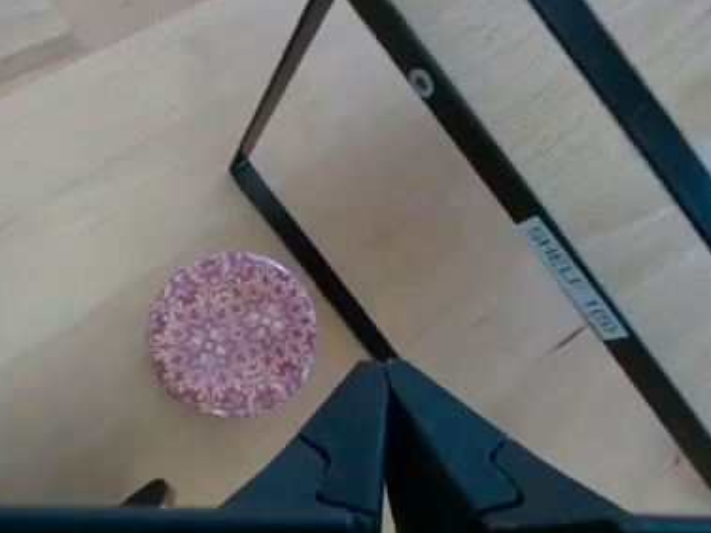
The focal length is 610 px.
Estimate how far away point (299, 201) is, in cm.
28.4
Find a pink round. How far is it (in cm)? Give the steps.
Pixel: (235, 333)
Edges: (150, 335), (316, 335)
Size in the image = 316 - 150 = 166 px
Real size ≈ 6.0 cm
Distance = focal length * real size / size in the image = 610 * 6.0 / 166 = 22.0 cm
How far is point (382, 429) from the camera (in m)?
0.077
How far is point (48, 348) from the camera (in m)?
0.242
